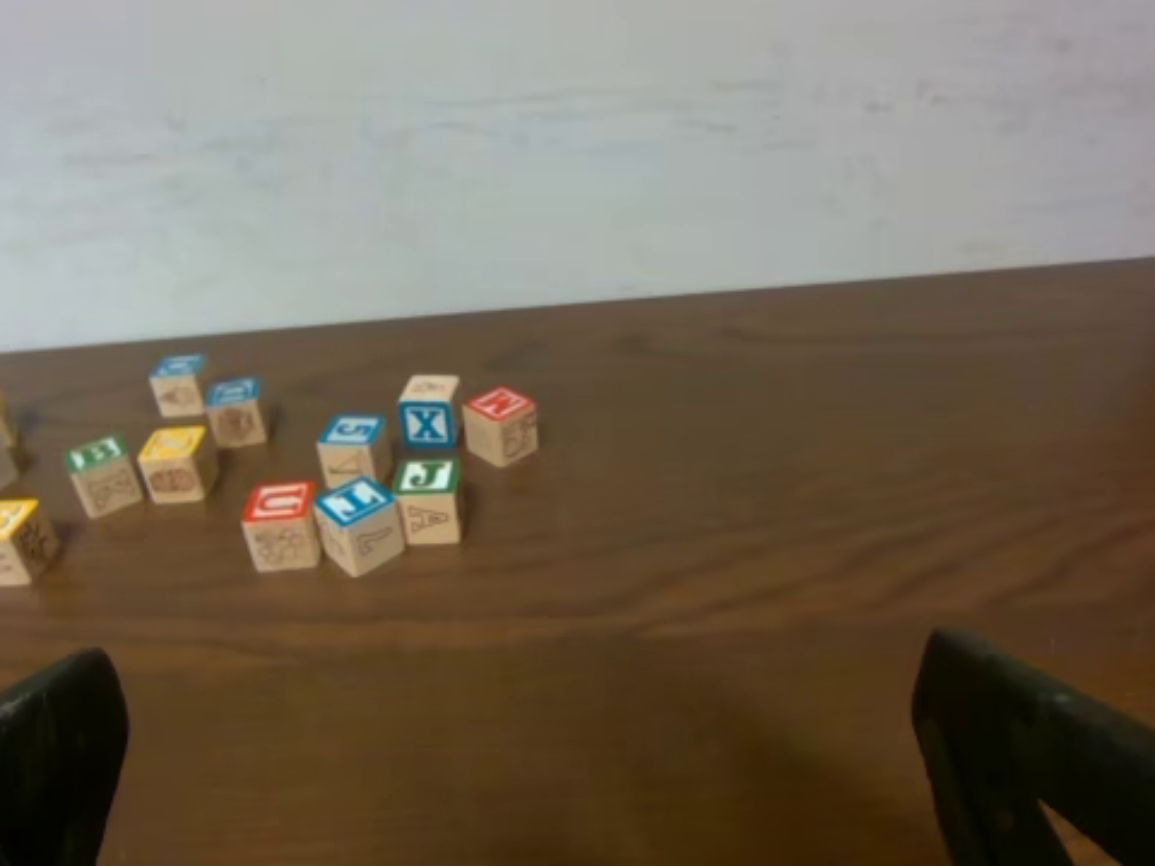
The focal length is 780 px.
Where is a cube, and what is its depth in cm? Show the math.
Pixel: (357, 508)
Endpoints: (342, 486), (376, 565)
Apparent size = √((376 − 342)² + (565 − 486)²) = 86 px
Physical size ≈ 4.0 cm
Distance from the camera = focal length × physical size ÷ apparent size = 780 × 4.0 ÷ 86 = 36.3 cm
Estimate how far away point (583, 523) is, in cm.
38.6
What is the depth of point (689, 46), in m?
0.534
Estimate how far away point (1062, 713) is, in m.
0.072
